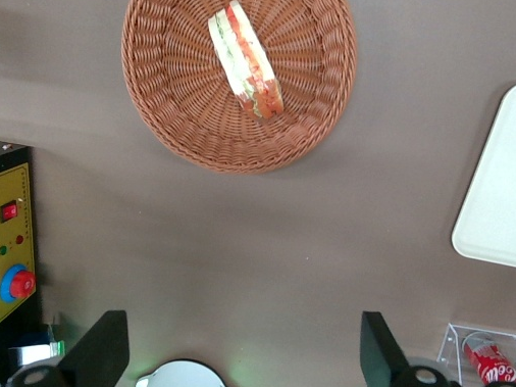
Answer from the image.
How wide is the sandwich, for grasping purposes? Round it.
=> 5 centimeters
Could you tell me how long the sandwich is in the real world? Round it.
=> 15 centimeters
